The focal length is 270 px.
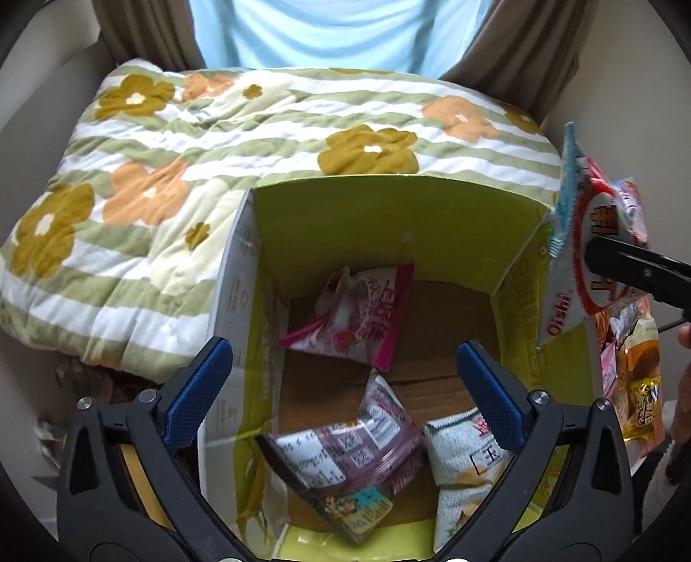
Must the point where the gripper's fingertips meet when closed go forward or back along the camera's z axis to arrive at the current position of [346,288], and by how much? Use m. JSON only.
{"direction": "forward", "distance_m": 0.080}

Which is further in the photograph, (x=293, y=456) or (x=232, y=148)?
(x=232, y=148)

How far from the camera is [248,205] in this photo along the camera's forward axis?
0.16 m

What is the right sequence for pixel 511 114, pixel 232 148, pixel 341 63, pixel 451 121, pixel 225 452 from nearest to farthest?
pixel 225 452, pixel 232 148, pixel 451 121, pixel 511 114, pixel 341 63

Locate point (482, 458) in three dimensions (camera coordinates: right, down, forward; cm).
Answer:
(9.5, 13.4, 13.2)

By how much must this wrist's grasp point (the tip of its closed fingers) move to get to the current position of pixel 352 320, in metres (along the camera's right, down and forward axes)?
(0.005, 0.008, 0.076)

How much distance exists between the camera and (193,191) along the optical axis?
1.771ft

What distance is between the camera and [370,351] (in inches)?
8.46

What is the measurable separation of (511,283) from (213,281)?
18.09 inches

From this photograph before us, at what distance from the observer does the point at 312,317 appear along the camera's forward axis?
0.807ft

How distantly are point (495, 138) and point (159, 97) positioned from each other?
1.19 metres

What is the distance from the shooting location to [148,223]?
1.581 feet

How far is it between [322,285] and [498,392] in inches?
7.66

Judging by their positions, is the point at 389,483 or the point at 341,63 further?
the point at 341,63

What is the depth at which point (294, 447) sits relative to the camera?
138 mm

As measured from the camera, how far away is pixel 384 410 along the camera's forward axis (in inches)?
6.43

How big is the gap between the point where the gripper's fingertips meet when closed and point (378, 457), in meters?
0.09

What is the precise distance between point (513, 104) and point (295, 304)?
145.1 cm

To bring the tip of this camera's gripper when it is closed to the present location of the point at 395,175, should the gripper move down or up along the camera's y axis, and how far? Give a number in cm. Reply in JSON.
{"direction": "up", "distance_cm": 9.8}

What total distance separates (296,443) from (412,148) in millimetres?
707

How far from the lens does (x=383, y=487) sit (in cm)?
13.2

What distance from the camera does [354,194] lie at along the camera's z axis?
0.603 feet

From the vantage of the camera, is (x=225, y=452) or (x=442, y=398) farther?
(x=442, y=398)

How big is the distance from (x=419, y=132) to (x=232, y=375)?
2.549 feet

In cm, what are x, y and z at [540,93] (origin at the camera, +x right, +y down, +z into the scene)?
(98.5, -87.6, 85.8)

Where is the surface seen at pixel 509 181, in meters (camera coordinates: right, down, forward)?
(0.482, -0.251, 0.655)

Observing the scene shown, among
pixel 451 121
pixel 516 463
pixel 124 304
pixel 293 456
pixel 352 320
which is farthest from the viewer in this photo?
pixel 451 121
